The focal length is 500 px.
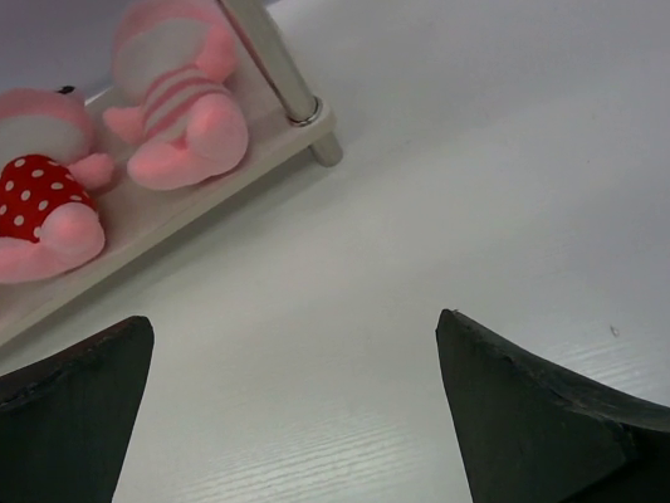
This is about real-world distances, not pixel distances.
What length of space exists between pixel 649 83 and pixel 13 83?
65.9 centimetres

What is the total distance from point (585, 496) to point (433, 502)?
0.904 ft

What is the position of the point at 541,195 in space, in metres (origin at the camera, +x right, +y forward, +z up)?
(0.152, 0.375, 0.041)

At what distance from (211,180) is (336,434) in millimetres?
219

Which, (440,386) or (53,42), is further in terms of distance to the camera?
(53,42)

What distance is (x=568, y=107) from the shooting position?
396 mm

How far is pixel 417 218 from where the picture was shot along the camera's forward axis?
0.401 m

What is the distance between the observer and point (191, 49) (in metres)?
0.370

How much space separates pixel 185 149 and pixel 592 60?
12.85 inches

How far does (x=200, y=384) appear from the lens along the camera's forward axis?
0.404 m

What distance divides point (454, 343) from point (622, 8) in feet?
1.350

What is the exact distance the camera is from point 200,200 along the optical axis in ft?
1.299

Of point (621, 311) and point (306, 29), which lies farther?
point (306, 29)

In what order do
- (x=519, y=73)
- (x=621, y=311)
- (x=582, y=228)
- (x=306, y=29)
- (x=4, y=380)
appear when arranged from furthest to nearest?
(x=306, y=29), (x=519, y=73), (x=582, y=228), (x=621, y=311), (x=4, y=380)

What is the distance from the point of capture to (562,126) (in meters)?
0.391

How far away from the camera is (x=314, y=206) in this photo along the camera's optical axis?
43.8 centimetres

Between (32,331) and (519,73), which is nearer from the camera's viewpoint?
(519,73)

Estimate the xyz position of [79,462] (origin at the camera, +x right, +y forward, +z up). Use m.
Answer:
(-0.053, 0.100, -0.044)

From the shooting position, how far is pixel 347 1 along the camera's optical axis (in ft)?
1.738

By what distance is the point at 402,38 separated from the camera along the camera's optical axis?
0.483m

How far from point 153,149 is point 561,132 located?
306mm

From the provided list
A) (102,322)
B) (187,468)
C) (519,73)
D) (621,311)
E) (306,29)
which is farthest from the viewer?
(306,29)

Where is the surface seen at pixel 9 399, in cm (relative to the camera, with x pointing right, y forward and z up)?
(-5.6, 8.2, -2.6)
